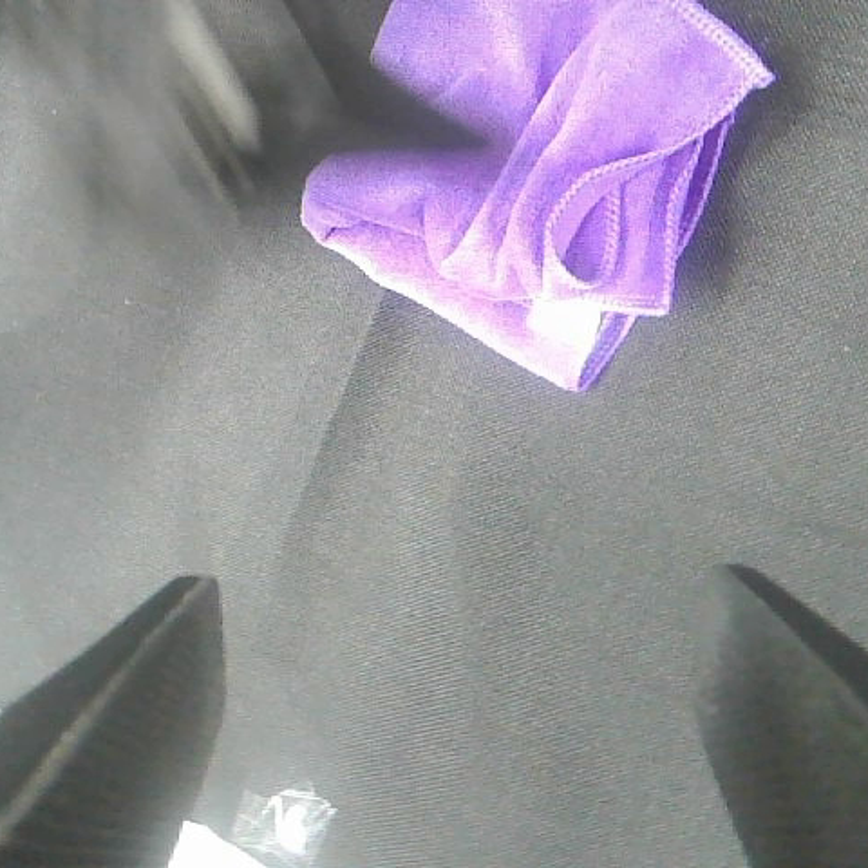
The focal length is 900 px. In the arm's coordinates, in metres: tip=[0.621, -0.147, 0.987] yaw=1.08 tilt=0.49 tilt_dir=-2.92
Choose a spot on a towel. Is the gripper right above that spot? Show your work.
Towel: pixel (545, 181)
Spot straight below the gripper: (637, 487)
Offset right in the picture ≈ -0.028 m
Offset up in the picture ≈ 0.105 m
Picture right, in the arm's axes = (cos(yaw), sin(yaw)) = (cos(1.08), sin(1.08)) = (0.471, 0.882)
Picture up, in the arm's axes = (-sin(yaw), cos(yaw)) = (-0.882, 0.471)
Move = offset right * picture right + offset up * picture up = -0.028 * (0.471, 0.882) + 0.105 * (-0.882, 0.471) = (-0.106, 0.025) m
Target = tip + move = (0.621, -0.147) + (-0.106, 0.025) = (0.515, -0.122) m
Distance to move = sqrt((-0.106)^2 + 0.025^2) = 0.109 m
Lined up (within 0.02 m)? 0.109 >= 0.02, so no
